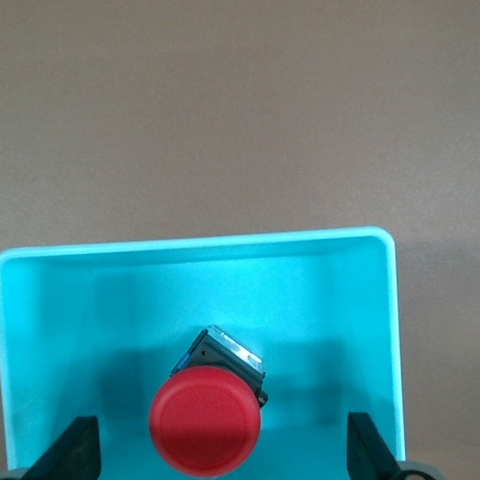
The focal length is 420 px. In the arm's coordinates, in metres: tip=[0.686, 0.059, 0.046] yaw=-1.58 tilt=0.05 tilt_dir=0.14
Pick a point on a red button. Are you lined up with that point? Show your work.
Red button: pixel (206, 419)
Where the gripper would land: (225, 424)
Offset right in the image ≈ -0.005 m
Offset up in the image ≈ 0.011 m
Image right, in the arm's axes = (cos(yaw), sin(yaw)) = (cos(-1.58), sin(-1.58)) = (-0.009, -1.000)
Image up, in the arm's axes = (-sin(yaw), cos(yaw)) = (1.000, -0.009)
Move = offset right × image right + offset up × image up = -0.005 × (-0.009, -1.000) + 0.011 × (1.000, -0.009) = (0.011, 0.005) m
Goal = tip + move = (0.686, 0.059) + (0.011, 0.005) = (0.697, 0.064) m
Length of the move = √(0.011² + 0.005²) = 0.012 m
Lined up (within 0.02 m)? 0.012 < 0.02, so yes
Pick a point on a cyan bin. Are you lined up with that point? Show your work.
Cyan bin: pixel (194, 248)
Where the gripper would land: (225, 424)
Offset right in the image ≈ -0.010 m
Offset up in the image ≈ 0.069 m
Image right, in the arm's axes = (cos(yaw), sin(yaw)) = (cos(-1.58), sin(-1.58)) = (-0.009, -1.000)
Image up, in the arm's axes = (-sin(yaw), cos(yaw)) = (1.000, -0.009)
Move = offset right × image right + offset up × image up = -0.010 × (-0.009, -1.000) + 0.069 × (1.000, -0.009) = (0.069, 0.009) m
Goal = tip + move = (0.686, 0.059) + (0.069, 0.009) = (0.755, 0.068) m
Length of the move = √(0.069² + 0.009²) = 0.070 m
Lined up (within 0.02 m)? 0.070 ≥ 0.02, so no
